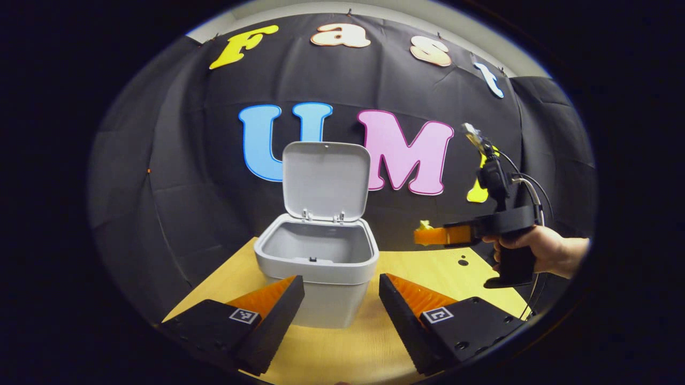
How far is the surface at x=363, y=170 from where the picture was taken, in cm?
37.1 centimetres or so.
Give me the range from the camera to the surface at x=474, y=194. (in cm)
I'd estimate 59.6 centimetres.
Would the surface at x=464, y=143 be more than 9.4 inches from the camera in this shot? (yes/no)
Yes
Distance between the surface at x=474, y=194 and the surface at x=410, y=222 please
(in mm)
339 millimetres
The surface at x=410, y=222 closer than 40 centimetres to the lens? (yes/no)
No
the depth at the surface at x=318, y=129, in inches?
Around 19.7 inches.
